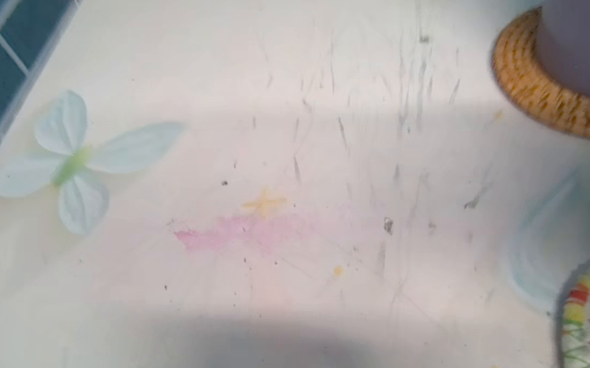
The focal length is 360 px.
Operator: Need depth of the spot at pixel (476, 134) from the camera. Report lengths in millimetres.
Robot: 209 millimetres
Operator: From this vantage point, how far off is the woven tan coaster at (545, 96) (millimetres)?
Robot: 212 millimetres
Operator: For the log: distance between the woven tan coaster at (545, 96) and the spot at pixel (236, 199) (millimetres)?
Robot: 180 millimetres
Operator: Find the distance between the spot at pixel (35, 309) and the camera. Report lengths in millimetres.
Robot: 179 millimetres
